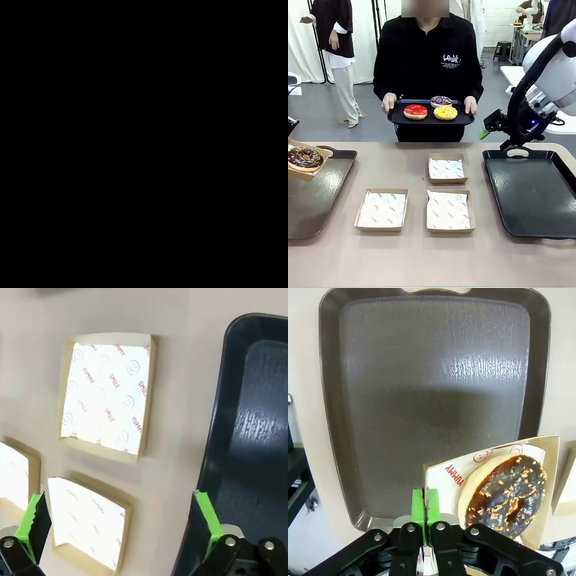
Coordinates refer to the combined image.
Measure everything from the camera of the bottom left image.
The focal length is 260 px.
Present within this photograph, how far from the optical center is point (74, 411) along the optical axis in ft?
1.16

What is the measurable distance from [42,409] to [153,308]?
23.7 cm

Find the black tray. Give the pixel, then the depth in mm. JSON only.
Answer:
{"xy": [286, 436], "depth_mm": 231}

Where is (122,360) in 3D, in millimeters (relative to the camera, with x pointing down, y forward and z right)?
(-89, 315, -25)

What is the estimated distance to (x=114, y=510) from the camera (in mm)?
343

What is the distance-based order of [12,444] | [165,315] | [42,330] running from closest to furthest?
[165,315] → [42,330] → [12,444]

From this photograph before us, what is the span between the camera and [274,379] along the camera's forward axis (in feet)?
0.76

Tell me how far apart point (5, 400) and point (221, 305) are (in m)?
0.42

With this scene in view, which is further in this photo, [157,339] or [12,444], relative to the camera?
[12,444]

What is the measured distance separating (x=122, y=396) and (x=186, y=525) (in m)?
0.18

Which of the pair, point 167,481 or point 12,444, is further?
point 12,444

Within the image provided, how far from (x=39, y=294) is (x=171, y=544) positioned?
0.45 m

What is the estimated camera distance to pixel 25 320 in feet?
1.33

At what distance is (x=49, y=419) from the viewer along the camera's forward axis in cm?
39.6

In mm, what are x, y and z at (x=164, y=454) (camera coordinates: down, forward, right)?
(26, 303, 24)

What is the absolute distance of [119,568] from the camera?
1.149ft

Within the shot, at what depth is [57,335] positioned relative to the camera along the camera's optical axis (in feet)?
1.21

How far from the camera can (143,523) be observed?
1.072 feet
